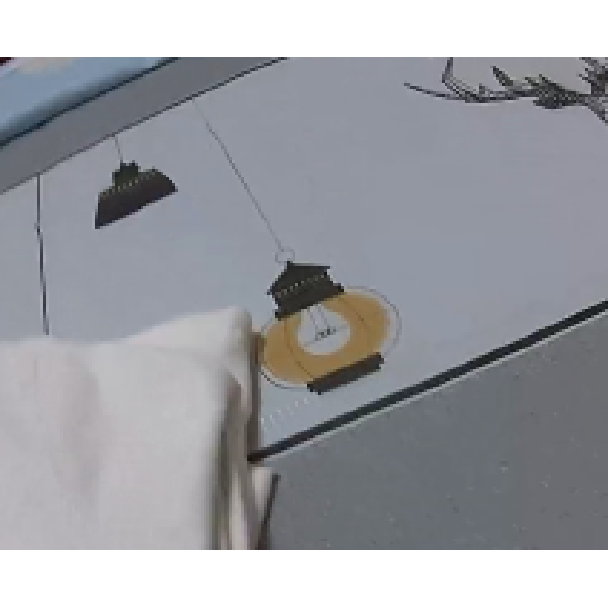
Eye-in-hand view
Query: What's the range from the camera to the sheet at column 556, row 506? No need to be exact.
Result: 20cm
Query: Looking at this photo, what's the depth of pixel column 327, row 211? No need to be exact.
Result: 33cm
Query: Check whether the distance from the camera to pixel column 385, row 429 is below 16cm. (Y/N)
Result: N
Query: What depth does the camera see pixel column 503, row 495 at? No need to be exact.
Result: 21cm
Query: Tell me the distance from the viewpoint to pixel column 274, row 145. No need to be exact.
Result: 38cm
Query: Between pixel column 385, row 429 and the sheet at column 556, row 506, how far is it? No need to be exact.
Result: 7cm
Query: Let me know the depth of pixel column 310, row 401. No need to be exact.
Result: 25cm
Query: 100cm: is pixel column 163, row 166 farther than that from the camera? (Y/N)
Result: N
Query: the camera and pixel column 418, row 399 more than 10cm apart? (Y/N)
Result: Y
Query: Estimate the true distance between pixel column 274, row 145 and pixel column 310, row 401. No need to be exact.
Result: 19cm
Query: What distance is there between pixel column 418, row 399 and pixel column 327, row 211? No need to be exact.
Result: 12cm
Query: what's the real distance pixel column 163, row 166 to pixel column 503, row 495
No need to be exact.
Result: 30cm
